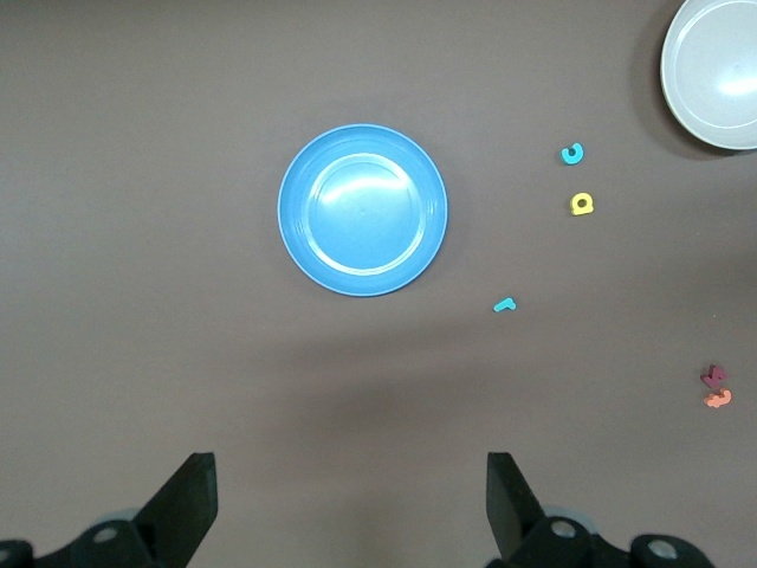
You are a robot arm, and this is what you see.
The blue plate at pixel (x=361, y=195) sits 41.9 cm from the gripper's fingertips.
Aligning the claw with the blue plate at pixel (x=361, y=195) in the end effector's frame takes 1.5 cm to the left and 13.9 cm up.
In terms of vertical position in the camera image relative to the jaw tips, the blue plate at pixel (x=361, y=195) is further up.
